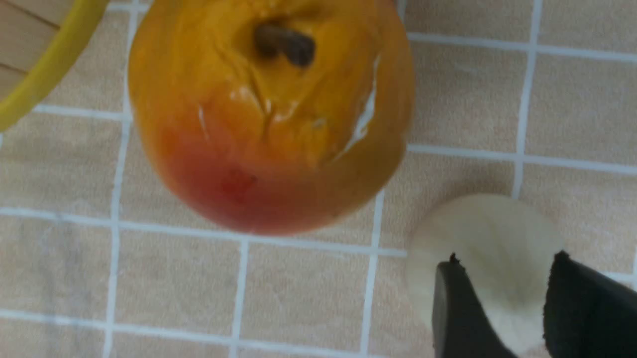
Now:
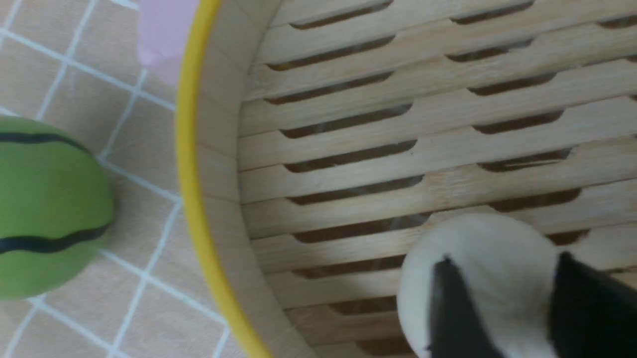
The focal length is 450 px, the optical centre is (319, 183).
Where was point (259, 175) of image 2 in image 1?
out of view
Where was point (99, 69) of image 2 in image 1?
out of view
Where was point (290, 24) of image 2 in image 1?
out of view
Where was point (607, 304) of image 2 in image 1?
on the gripper
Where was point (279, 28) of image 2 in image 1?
out of view
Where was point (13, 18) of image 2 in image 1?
out of view
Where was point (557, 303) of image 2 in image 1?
on the gripper
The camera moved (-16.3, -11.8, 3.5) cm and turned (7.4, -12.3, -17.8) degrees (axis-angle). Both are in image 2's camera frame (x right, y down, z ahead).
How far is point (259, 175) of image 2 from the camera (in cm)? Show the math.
Match in image 1: out of view, so can't triangulate
Estimated depth ≈ 18.3 cm
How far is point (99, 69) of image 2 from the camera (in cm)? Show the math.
Match in image 1: out of view, so can't triangulate
Estimated depth ≈ 22.5 cm
